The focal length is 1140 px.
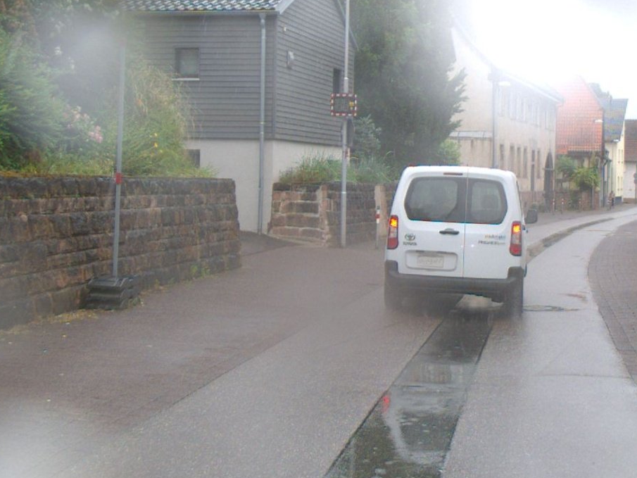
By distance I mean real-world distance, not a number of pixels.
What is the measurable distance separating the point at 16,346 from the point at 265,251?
523 inches

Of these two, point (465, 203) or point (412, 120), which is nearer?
point (465, 203)

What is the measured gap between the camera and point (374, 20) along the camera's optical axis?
113ft

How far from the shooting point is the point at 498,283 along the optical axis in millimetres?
13589

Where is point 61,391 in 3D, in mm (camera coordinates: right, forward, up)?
(-1852, 8460, -1046)

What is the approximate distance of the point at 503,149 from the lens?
5794cm

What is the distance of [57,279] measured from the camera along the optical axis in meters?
12.4

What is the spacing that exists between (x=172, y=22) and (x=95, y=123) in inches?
475

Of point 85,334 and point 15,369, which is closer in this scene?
point 15,369

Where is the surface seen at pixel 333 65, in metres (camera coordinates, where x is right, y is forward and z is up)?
(0.43, 30.74, 4.48)

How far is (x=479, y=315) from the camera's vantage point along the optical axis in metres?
16.6

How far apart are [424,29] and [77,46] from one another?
19.8 metres

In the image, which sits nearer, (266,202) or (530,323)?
(530,323)

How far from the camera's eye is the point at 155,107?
758 inches

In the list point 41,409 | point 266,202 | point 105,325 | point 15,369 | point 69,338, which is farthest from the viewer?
point 266,202

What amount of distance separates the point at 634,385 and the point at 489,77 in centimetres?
4736

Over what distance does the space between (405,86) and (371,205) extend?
20.0 ft

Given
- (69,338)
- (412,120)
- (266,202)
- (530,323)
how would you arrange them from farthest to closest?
(412,120), (266,202), (530,323), (69,338)

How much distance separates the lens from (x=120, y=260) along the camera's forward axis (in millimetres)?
14153

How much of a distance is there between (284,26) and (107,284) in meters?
14.3

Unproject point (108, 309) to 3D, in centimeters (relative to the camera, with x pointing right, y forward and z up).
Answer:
(-236, 1308, -75)

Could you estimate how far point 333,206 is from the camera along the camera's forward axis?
26.2 meters

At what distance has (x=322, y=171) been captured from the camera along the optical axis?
1076 inches
